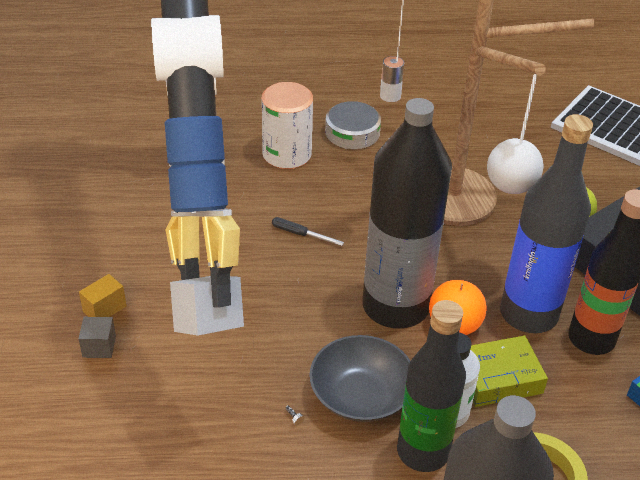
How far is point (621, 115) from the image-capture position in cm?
154.4

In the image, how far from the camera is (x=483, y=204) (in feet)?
4.545

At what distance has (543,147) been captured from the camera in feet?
4.944

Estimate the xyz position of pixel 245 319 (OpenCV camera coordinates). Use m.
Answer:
(-0.094, 0.101, 1.235)

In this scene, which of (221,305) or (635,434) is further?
(635,434)

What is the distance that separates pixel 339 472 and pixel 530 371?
25.8 centimetres

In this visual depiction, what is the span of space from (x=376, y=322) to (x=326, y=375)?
11.6 cm

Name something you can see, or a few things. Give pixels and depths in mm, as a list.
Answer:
- block [201, 308]: 974 mm
- cube [97, 337]: 1161 mm

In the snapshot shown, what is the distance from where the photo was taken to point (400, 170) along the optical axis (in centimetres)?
106.8

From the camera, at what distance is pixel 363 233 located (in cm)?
135.5

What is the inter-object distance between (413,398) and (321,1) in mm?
1006

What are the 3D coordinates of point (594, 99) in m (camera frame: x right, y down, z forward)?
(0.444, -0.227, 1.579)

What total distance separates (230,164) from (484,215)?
38.2cm

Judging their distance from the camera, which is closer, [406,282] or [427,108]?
[427,108]

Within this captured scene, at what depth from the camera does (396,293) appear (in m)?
1.187

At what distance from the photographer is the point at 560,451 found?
107.6 centimetres

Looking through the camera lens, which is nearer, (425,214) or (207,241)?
(207,241)

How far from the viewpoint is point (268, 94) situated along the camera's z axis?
1400 millimetres
